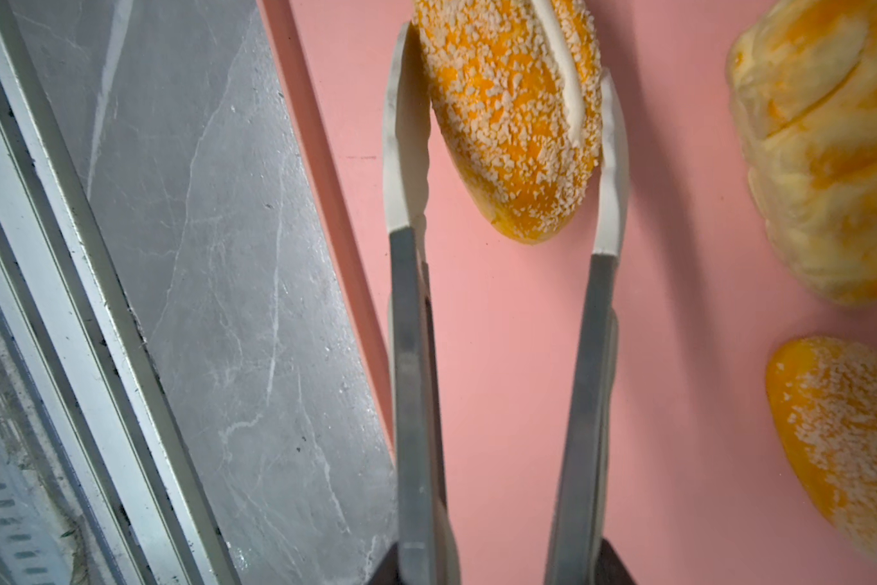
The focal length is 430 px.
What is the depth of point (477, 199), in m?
0.153
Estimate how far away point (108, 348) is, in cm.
24.3
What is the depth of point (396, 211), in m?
0.103
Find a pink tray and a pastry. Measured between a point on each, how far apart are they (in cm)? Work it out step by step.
Pink tray: at (739, 563), depth ≈ 23.8 cm
Pastry: at (504, 19), depth ≈ 12.6 cm
Offset in the image plane ≈ 24.6 cm
Depth offset = 23.8 - 12.6 = 11.2 cm
Total distance = sqrt(offset in the image plane^2 + depth offset^2) = sqrt(24.6^2 + 11.2^2) = 27.0 cm
